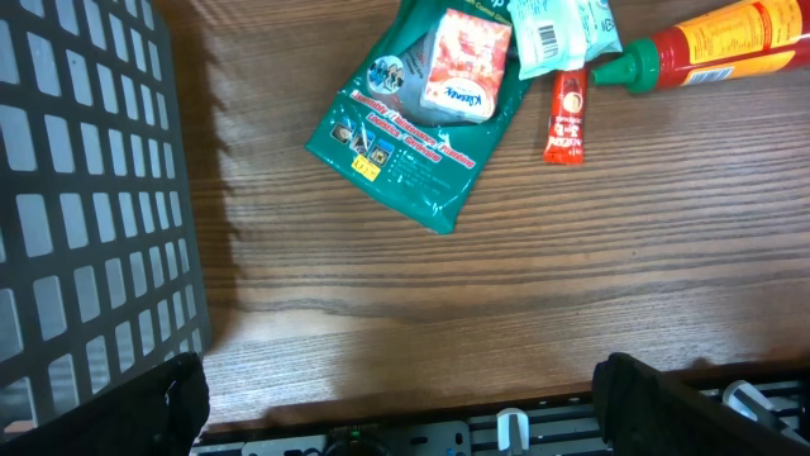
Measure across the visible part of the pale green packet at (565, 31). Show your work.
Actual size ~ 7.4 cm
Edge pixels: (517, 40), (614, 23)
Size in the image = sqrt((614 - 517)**2 + (40 - 23)**2) = 98 px
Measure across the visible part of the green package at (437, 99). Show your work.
Actual size ~ 12.4 cm
Edge pixels: (365, 60), (501, 133)
Size in the image = sqrt((501 - 365)**2 + (133 - 60)**2) = 154 px
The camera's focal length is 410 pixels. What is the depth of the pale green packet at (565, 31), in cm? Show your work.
Distance = focal length * actual size / size in the image = 410 * 7.4 / 98 = 31.0 cm
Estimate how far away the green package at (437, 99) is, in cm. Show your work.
Distance = focal length * actual size / size in the image = 410 * 12.4 / 154 = 33.0 cm
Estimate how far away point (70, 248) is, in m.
0.190
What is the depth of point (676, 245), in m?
0.365
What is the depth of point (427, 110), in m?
0.322
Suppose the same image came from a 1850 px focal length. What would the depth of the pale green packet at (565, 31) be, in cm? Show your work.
Distance = focal length * actual size / size in the image = 1850 * 7.4 / 98 = 139.7 cm
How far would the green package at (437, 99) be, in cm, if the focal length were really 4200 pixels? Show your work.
Distance = focal length * actual size / size in the image = 4200 * 12.4 / 154 = 338.2 cm
